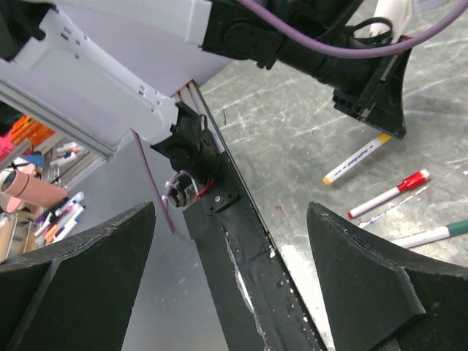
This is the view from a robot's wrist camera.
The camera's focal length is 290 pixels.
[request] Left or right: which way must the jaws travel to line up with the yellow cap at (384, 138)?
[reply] Right
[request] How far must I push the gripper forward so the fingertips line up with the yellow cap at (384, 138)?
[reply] 21.6 centimeters
